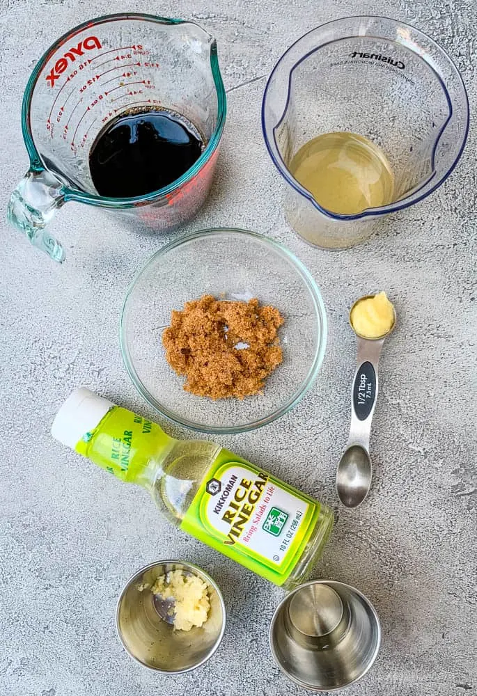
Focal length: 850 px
Can u tell how long the white bottle cap is
[cm] Leave out the unit.
3.6

the rice vinegar bottle how wide
[cm] Leave out the unit.
5.4

So how far away from us is the small glass bowl at (222, 281) in this picture? [cm] Leave out the unit.
56.0

